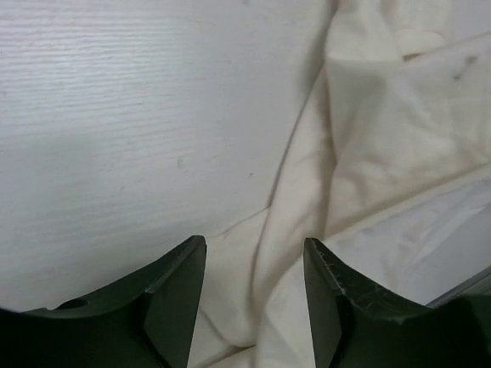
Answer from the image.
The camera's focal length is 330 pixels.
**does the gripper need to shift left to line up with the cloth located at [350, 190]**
no

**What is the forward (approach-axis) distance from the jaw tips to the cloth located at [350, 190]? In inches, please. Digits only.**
3.8

